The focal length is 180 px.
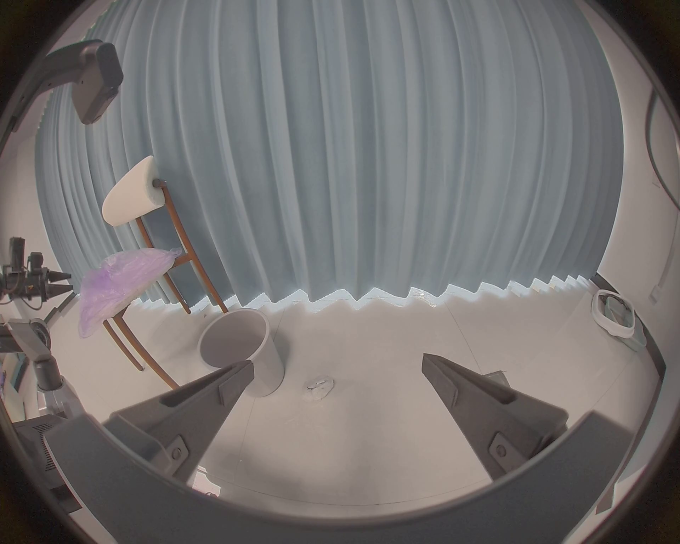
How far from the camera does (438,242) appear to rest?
696mm

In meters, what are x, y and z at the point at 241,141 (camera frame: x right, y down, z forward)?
(-0.342, -0.456, 0.508)

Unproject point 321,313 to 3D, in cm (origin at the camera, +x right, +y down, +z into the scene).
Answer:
(-8.2, 18.4, 81.2)

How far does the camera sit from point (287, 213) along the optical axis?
0.677 m

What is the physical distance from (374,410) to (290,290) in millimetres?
648

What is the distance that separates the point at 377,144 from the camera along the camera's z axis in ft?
1.664

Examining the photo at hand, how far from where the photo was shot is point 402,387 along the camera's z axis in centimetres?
50.5

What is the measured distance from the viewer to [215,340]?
53.5cm

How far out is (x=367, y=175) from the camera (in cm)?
57.5

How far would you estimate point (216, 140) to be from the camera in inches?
20.85

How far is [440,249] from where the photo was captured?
71.8 centimetres

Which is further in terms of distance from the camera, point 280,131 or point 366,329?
point 366,329

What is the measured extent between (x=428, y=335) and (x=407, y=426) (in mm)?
358

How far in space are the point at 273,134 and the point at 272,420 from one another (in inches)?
35.71

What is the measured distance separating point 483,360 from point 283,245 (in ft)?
3.058

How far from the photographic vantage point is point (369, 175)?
573 millimetres

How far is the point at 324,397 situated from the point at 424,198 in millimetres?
749

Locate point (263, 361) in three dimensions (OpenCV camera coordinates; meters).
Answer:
(-0.214, 0.250, 0.465)

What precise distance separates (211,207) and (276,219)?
0.282 meters

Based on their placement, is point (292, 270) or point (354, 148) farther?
point (292, 270)

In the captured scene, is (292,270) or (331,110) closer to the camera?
(331,110)
